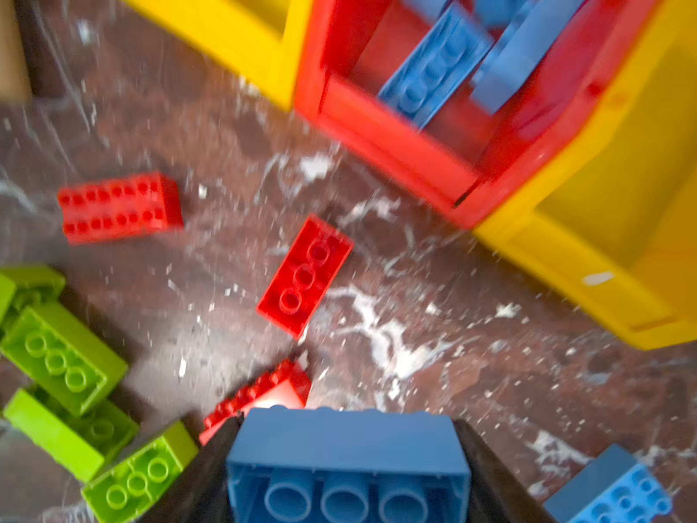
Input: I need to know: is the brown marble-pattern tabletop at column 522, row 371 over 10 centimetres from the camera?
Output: yes
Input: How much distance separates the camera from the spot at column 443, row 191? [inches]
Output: 6.4 inches
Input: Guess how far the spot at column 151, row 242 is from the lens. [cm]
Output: 19.8 centimetres
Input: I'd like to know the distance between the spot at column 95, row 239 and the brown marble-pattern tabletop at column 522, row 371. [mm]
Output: 290 millimetres
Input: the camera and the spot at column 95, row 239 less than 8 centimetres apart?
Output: no
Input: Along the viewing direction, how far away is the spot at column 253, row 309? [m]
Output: 0.200 metres
